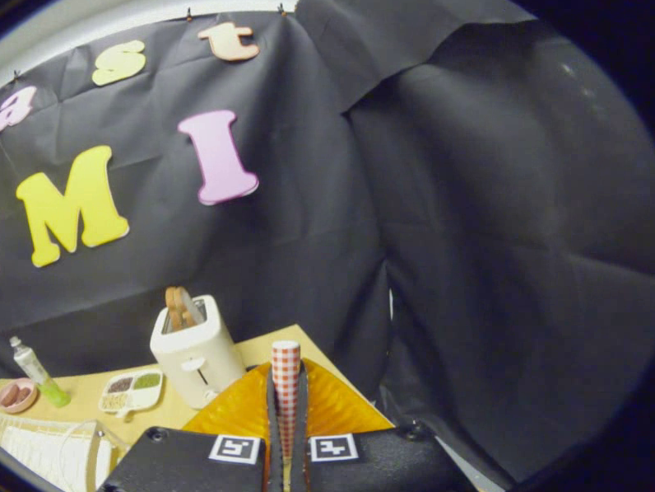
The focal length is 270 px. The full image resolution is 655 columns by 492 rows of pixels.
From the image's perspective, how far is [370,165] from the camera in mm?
759

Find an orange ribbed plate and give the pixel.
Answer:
(335, 408)

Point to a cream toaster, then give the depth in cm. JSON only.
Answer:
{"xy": [195, 353], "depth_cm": 31.1}

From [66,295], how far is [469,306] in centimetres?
105.3

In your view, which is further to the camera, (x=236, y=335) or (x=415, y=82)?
(x=236, y=335)

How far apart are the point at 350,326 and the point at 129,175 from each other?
85.2 cm

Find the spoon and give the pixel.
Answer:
[286,358]

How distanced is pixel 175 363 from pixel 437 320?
658 millimetres

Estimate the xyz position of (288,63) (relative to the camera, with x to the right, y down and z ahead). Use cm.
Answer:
(-9.4, -68.4, 65.4)

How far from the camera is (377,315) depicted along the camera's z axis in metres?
0.884

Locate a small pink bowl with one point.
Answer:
[16, 395]

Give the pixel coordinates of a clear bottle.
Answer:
(36, 371)

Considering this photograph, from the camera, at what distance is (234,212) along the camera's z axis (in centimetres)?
65.9

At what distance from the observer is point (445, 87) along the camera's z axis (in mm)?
390

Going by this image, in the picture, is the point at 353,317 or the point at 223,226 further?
the point at 353,317

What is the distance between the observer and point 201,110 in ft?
1.897

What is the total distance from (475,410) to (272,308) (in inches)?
28.08

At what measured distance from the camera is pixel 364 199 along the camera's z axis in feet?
2.627

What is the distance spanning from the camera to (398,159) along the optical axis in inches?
24.91

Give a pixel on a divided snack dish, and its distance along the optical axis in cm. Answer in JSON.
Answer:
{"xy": [132, 391], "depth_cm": 37.3}

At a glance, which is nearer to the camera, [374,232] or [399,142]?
[399,142]

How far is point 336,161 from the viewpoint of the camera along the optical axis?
29.85 inches

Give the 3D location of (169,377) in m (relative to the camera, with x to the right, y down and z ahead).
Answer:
(-0.235, 0.233, 0.304)
